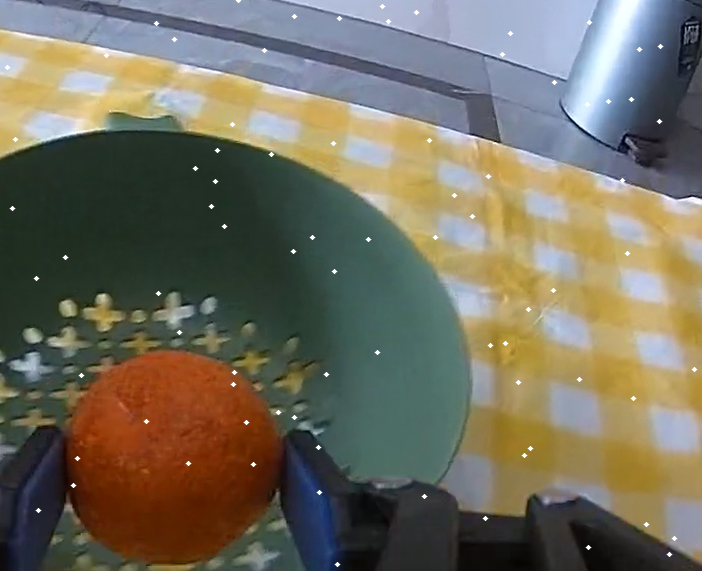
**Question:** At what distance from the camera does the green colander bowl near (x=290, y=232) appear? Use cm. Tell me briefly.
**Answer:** I'd say 32.0 cm.

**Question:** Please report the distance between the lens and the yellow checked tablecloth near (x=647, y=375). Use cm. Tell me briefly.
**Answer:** 40.0 cm, roughly.

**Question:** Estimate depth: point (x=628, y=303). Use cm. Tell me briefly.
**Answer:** The depth is 44.2 cm.

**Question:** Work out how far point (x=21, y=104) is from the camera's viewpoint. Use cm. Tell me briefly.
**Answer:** It's roughly 43.3 cm from the lens.

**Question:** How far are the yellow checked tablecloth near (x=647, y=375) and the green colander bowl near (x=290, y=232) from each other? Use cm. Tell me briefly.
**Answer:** Roughly 21.9 cm in a straight line.

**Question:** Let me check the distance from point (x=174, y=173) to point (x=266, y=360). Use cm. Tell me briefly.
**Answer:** Around 9.1 cm.

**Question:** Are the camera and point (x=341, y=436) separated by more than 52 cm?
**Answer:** nope

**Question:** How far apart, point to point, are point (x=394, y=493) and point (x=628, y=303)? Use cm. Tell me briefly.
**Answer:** About 37.6 cm apart.

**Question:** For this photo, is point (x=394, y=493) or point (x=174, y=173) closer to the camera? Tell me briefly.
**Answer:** Point (x=394, y=493) is closer.

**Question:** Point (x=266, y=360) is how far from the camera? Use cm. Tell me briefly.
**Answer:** Its depth is about 33.5 cm.

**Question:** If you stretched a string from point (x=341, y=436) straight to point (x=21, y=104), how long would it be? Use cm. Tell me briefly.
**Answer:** They're about 29.2 cm apart.

